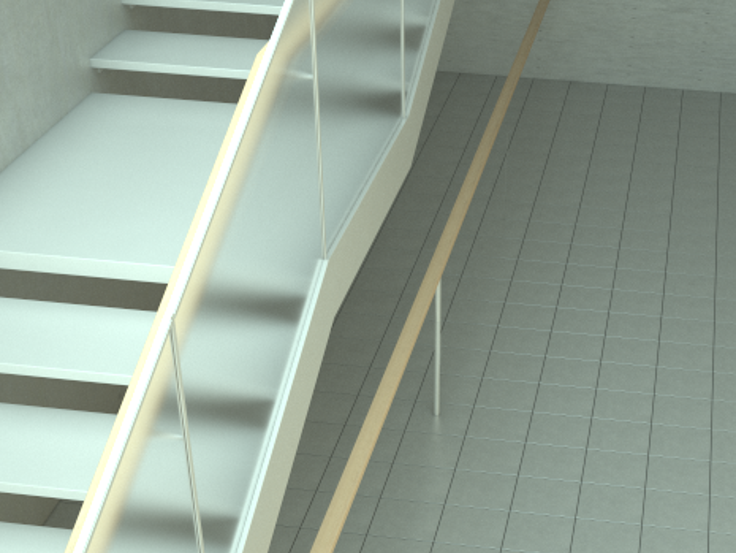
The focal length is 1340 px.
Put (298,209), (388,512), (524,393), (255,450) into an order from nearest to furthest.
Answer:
(255,450)
(298,209)
(388,512)
(524,393)

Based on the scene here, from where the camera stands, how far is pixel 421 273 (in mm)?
8954

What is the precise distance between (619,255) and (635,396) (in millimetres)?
1871

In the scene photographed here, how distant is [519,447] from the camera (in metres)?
7.02

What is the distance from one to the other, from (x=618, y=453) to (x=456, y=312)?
1.80 m

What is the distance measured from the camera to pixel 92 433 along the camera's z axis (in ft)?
15.6

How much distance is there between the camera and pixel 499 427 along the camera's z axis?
7210 mm

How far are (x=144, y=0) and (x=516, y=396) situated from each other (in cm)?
270

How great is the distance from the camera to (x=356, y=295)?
28.4 ft

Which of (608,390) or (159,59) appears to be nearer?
(159,59)

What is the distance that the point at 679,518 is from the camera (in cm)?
640

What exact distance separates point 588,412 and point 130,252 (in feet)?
9.81

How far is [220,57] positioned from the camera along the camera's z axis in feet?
22.9

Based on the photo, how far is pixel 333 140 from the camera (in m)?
5.14

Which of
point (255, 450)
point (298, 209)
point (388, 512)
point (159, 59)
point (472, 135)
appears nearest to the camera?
point (255, 450)

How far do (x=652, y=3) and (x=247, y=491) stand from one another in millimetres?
8753

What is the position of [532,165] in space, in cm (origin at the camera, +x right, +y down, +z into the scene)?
(125, -80, 1065)

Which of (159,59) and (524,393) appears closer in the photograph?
(159,59)

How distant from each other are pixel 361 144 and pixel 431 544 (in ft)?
6.07

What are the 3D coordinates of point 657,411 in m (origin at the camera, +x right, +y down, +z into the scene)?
(1.58, 0.71, 7.34)

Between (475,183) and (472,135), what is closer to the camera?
(475,183)

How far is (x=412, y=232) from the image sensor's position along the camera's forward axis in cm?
954

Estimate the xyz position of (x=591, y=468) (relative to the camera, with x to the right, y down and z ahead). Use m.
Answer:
(1.13, 0.95, 6.83)
